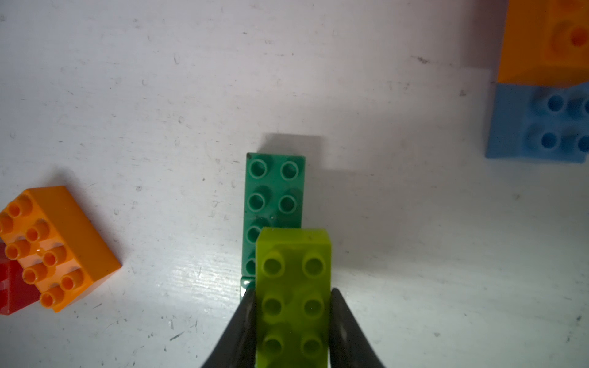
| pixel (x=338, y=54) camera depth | 12.1 cm |
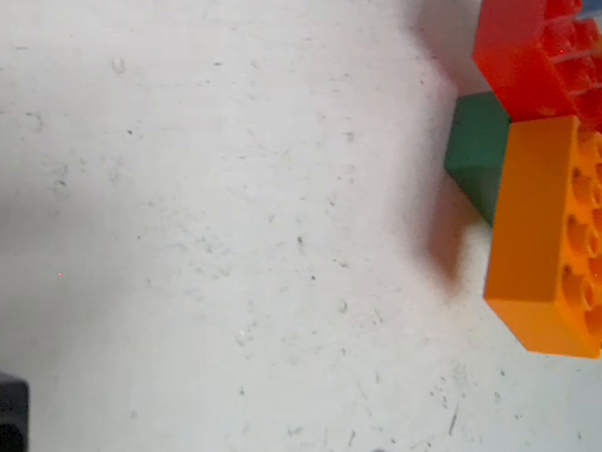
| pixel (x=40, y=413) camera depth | 12.1 cm |
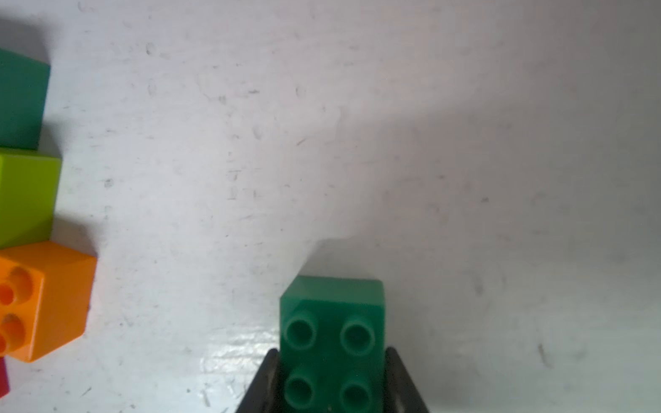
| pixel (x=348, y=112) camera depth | 9.7 cm |
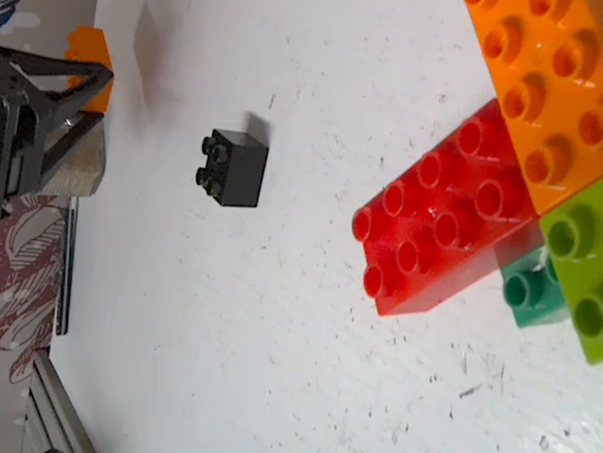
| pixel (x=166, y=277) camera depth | 46.1 cm |
